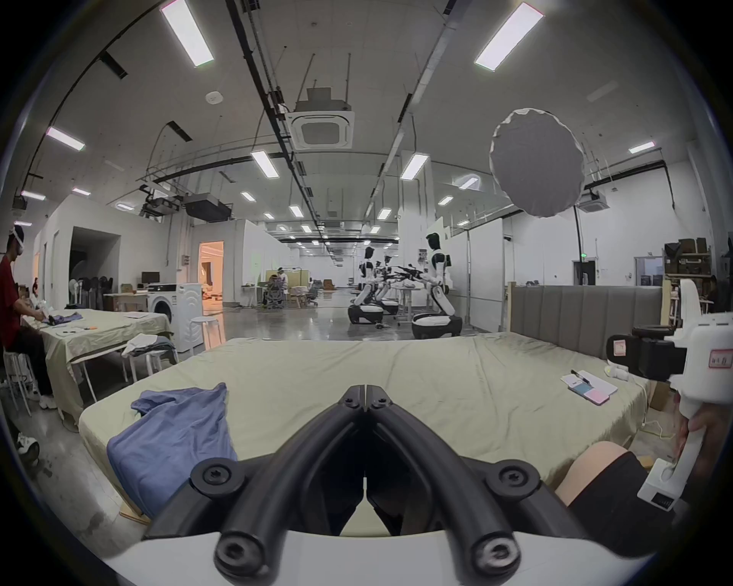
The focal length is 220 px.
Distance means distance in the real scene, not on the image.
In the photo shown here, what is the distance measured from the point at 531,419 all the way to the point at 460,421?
0.207m

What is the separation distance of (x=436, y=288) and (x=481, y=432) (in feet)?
9.047

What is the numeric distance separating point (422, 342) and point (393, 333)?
240.7 cm

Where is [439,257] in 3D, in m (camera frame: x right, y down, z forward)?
(0.994, -0.498, 2.842)

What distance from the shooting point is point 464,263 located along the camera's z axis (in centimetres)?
382.8

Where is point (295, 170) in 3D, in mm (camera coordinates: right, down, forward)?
(-1915, -3314, 5021)

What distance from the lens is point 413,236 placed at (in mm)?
6623

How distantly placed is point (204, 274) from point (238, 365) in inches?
327.42

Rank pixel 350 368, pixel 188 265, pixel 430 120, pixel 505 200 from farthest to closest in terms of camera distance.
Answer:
pixel 505 200, pixel 188 265, pixel 430 120, pixel 350 368

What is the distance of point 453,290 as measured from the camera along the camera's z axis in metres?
4.303

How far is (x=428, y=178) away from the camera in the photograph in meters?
6.494

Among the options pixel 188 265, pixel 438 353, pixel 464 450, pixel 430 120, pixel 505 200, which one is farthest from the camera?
pixel 505 200

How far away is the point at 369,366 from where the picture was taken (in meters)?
0.894

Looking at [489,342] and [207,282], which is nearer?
[489,342]

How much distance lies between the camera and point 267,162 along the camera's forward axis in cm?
381.1

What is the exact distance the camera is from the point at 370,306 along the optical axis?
14.583 feet

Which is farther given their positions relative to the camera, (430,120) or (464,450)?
(430,120)

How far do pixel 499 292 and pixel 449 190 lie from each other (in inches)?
262.65

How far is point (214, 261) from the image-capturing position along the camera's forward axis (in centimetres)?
684.4

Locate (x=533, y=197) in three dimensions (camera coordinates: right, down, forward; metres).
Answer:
(1.281, -0.744, 1.238)

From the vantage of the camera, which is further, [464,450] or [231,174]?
[231,174]

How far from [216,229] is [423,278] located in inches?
296.57

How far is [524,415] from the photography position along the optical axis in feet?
1.395
